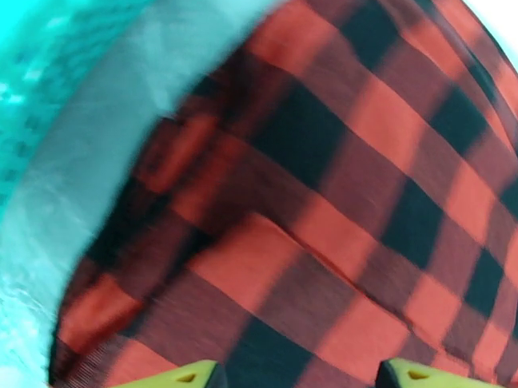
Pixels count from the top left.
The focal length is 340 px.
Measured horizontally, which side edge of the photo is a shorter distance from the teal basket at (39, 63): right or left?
Left.
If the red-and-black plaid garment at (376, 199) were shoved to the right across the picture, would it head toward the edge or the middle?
The edge.
